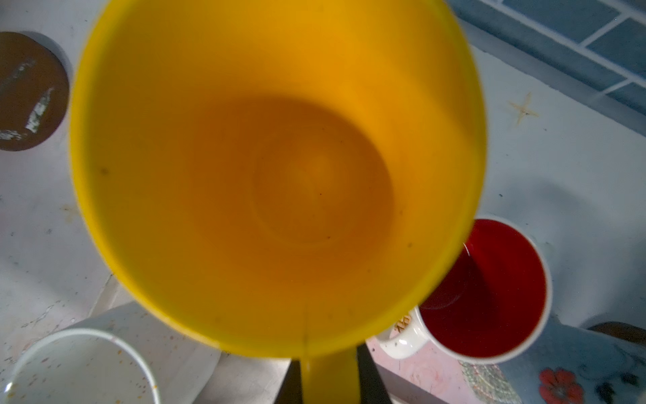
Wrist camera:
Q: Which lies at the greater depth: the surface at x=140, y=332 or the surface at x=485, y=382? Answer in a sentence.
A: Comparing the surface at x=140, y=332 with the surface at x=485, y=382, the object at greater depth is the surface at x=485, y=382.
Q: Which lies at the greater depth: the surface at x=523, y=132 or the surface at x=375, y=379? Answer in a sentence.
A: Comparing the surface at x=523, y=132 with the surface at x=375, y=379, the object at greater depth is the surface at x=523, y=132.
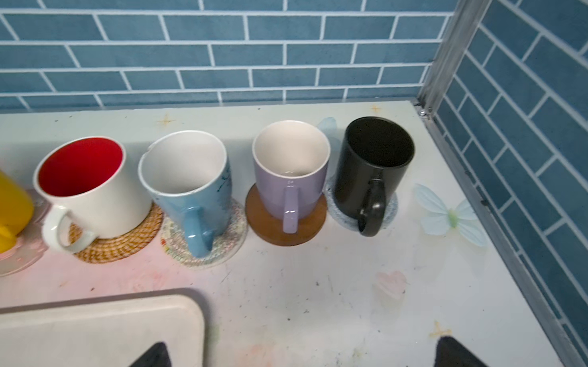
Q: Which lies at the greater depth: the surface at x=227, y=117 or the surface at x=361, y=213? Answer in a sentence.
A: Comparing the surface at x=227, y=117 with the surface at x=361, y=213, the object at greater depth is the surface at x=227, y=117.
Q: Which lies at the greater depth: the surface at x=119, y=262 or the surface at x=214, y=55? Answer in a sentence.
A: Comparing the surface at x=119, y=262 with the surface at x=214, y=55, the object at greater depth is the surface at x=214, y=55.
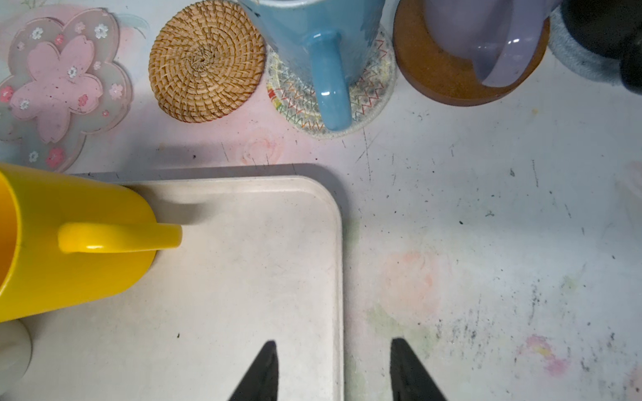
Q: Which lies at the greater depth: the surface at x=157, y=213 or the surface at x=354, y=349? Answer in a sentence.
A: Comparing the surface at x=157, y=213 with the surface at x=354, y=349, the object at greater depth is the surface at x=157, y=213.
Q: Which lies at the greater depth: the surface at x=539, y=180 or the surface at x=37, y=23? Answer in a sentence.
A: Comparing the surface at x=539, y=180 with the surface at x=37, y=23, the object at greater depth is the surface at x=37, y=23.
